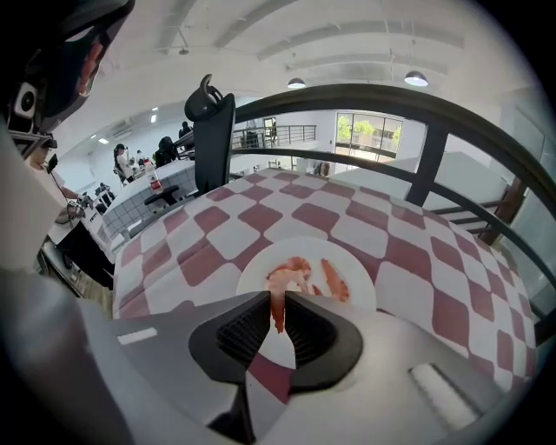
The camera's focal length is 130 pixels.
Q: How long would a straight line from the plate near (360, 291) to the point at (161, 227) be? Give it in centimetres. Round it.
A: It's about 40 cm.
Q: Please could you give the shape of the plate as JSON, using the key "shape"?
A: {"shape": "round"}
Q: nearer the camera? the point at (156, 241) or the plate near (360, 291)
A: The plate near (360, 291) is closer to the camera.
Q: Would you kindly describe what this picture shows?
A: A gripper with black fingertips holds a pinkish-orange piece over a white plate with similar pieces on a checkered tablecloth, in a bright room with people and equipment in the background.
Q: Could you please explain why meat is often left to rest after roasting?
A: Resting lets the juices redistribute and thicken, so less liquid runs out when the meat is cut.
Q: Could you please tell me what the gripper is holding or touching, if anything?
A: A pinkish-orange, shrimp-like piece
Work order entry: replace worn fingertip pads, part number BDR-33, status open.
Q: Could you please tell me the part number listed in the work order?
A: The part number listed is BDR-33.
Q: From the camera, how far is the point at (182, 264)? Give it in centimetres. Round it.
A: The point at (182, 264) sits about 17 cm away.
